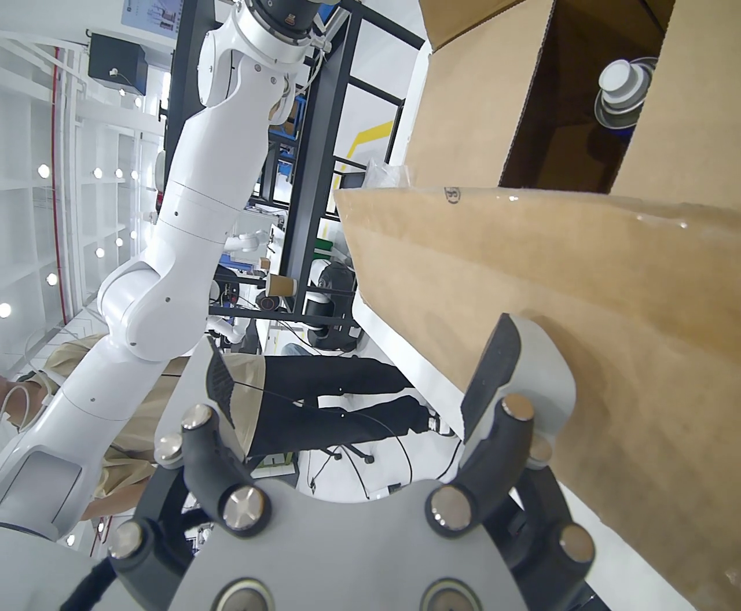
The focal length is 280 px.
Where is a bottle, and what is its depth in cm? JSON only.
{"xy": [622, 91], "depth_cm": 13.3}
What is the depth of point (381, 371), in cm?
109.9
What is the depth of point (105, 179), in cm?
399.9
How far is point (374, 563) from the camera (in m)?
0.05
